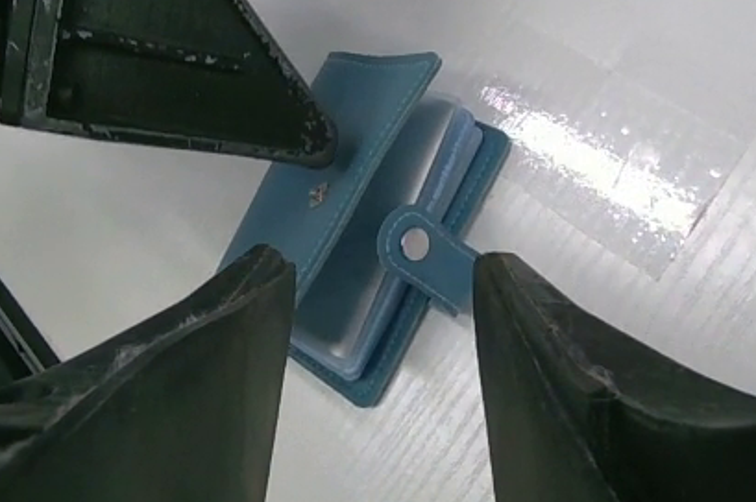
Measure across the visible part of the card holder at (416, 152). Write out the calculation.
Real size ≈ 9.8 cm
Edge pixels: (302, 362), (439, 96)
Size in pixels = √((439 - 302)² + (362 - 96)²) = 299 px
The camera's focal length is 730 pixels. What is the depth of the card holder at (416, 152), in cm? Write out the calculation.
Depth = focal length · real size / size in pixels = 730 · 9.8 / 299 = 23.9 cm
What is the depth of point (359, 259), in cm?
23.4
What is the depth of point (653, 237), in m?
0.217
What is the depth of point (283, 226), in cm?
22.6
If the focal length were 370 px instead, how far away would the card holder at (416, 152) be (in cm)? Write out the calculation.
Depth = focal length · real size / size in pixels = 370 · 9.8 / 299 = 12.1 cm
